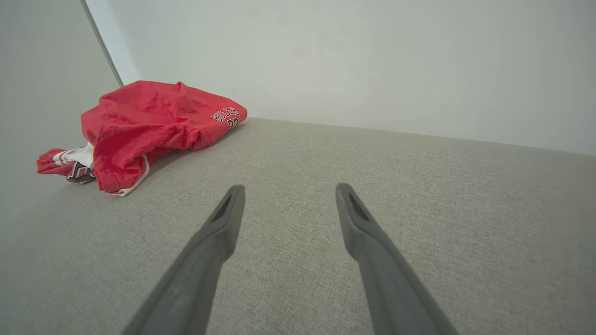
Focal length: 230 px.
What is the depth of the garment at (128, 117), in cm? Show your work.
Physical size ~ 12.3 cm
Endpoints: (113, 91), (154, 161)
Size in the image = sqrt((154 - 113)**2 + (161 - 91)**2) = 81 px
Distance = focal length * physical size / size in the image = 230 * 12.3 / 81 = 34.9 cm
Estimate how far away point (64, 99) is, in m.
0.78
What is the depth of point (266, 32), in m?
0.57
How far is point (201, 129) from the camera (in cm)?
36.0
